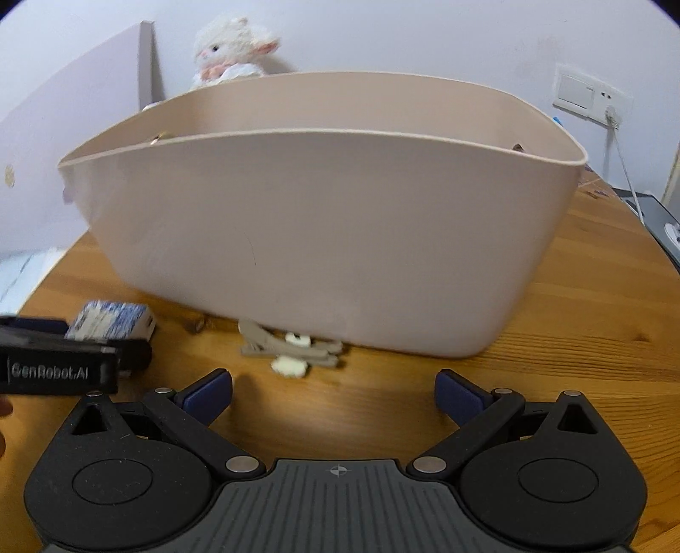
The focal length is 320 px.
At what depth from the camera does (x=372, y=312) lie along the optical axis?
138 mm

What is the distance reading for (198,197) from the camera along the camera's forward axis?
10.8cm

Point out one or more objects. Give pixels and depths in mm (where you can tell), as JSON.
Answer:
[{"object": "tissue pack", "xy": [110, 323], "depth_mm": 159}, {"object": "plush lamb", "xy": [233, 55], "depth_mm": 367}, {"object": "basket", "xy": [318, 238], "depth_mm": 111}, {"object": "cable", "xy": [615, 122]}]

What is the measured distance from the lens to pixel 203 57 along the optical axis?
0.36 meters

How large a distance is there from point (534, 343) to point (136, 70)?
74.5 cm

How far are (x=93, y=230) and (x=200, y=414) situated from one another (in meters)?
0.15

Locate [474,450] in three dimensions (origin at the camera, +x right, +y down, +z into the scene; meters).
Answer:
(0.031, 0.035, 0.062)

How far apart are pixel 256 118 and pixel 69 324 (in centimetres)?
25.7

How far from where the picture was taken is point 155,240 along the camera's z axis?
0.455 ft

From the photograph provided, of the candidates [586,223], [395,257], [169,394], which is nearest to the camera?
[169,394]

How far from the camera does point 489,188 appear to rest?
0.08 meters

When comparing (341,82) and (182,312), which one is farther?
(341,82)

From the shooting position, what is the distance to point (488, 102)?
198 millimetres

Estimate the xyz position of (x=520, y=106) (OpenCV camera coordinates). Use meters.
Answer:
(0.122, -0.131, 0.160)

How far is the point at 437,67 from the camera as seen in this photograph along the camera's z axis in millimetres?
422

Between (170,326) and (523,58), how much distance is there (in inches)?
25.28

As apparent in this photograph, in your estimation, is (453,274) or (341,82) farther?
(341,82)

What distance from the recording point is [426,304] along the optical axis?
12.7 centimetres
